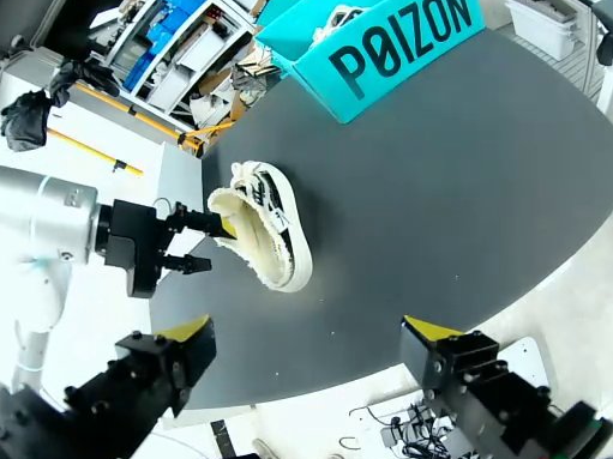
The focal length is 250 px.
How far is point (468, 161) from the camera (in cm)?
27.8
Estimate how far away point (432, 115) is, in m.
0.323
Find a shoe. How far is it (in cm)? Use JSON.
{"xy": [264, 230], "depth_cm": 37.1}
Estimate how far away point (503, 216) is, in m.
0.238
